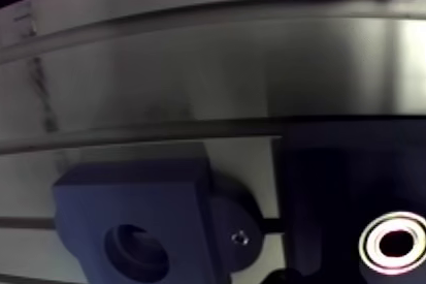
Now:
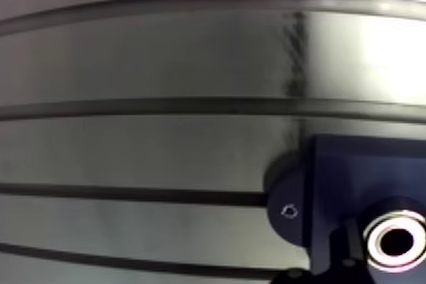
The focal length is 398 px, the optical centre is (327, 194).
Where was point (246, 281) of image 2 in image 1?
out of view
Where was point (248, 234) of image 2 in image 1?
[64, 254]
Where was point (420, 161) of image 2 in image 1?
[132, 186]
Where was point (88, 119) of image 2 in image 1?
out of view
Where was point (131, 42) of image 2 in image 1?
out of view
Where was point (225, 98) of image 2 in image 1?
[17, 139]
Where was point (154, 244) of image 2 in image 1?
[11, 262]
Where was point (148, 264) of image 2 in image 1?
[16, 279]
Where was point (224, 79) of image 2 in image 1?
[7, 124]
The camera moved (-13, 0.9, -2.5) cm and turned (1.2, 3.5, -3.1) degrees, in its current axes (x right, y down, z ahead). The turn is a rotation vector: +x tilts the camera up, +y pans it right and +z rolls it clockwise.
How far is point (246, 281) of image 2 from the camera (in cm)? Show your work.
Match in image 1: out of view, so can't triangulate
Estimated depth ≈ 23.0 cm
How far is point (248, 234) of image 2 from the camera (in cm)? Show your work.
Match in image 1: (64, 254)
Lens distortion: too large to triangulate
Estimated depth ≈ 21.4 cm
